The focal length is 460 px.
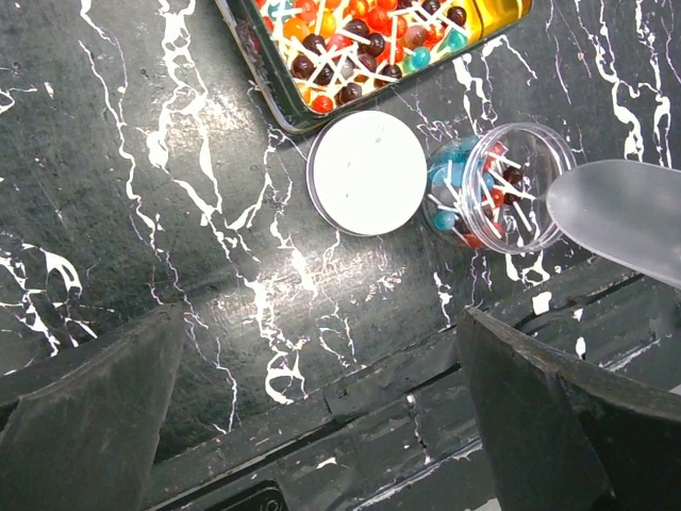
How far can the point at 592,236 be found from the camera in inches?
10.26

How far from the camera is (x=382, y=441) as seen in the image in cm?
34.5

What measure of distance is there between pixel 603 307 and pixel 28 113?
1.491ft

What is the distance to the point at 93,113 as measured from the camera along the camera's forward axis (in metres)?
0.256

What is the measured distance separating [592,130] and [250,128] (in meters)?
0.282

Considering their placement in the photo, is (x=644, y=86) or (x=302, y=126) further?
(x=644, y=86)

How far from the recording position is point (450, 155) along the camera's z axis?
325mm

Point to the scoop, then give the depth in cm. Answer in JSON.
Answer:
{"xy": [671, 226], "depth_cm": 24.8}

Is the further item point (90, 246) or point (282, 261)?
point (282, 261)

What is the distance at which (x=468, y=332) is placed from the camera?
140 millimetres

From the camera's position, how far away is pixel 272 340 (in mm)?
306

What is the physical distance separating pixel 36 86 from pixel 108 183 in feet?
0.204

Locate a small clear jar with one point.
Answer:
(498, 186)

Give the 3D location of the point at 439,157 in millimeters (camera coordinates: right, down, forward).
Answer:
(71, -70, 331)

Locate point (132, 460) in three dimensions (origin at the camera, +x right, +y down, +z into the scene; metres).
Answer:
(-0.051, 0.050, 0.109)

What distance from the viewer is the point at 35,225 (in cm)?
25.1

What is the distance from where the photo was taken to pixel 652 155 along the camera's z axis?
412 mm

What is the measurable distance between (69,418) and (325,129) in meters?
0.250

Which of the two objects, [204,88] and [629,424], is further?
[204,88]
